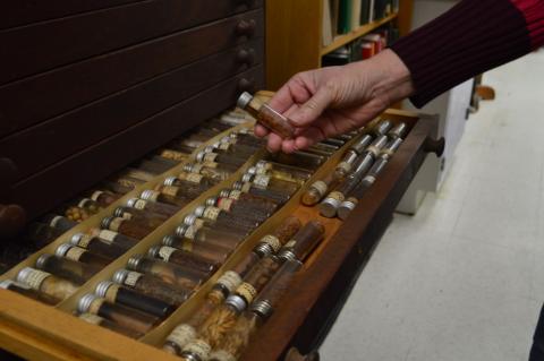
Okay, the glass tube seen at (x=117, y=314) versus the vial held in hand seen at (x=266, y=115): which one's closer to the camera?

The glass tube.

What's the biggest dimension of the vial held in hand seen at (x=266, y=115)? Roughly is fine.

7 cm.

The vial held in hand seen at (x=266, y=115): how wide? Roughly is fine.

2 cm.

